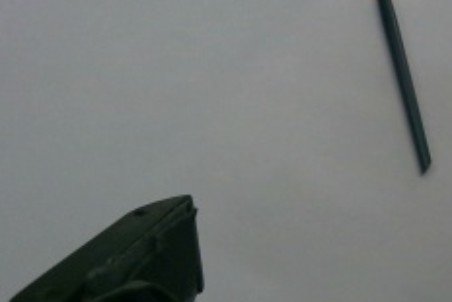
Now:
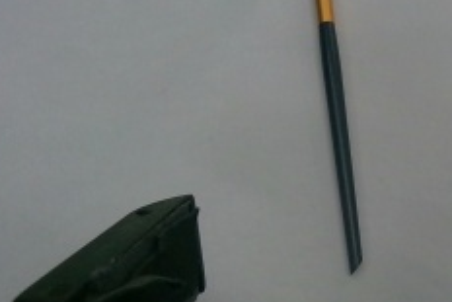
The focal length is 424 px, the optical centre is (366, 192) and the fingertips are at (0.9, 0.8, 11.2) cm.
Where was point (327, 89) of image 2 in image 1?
[391, 51]
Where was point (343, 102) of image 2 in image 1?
[408, 64]
